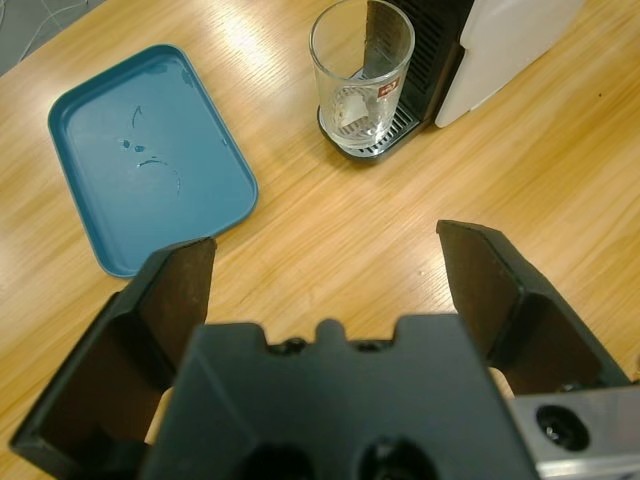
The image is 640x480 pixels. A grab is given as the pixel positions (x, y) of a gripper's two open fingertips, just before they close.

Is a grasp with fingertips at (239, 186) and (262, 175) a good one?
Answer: No

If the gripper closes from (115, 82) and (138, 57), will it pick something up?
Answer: No

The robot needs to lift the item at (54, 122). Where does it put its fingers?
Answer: [[201, 111], [222, 100]]

